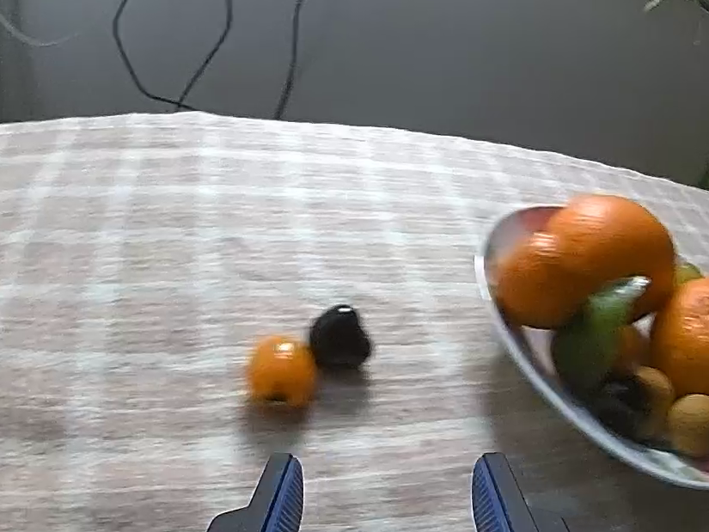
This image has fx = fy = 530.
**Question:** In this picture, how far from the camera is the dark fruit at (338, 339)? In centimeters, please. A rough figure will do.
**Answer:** Roughly 20 centimeters.

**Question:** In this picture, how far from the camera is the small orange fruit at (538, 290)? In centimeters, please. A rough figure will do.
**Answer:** Roughly 19 centimeters.

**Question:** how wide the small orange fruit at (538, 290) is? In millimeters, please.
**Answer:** Roughly 31 millimeters.

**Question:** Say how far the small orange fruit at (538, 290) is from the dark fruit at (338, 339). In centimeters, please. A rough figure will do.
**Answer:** ~8 centimeters

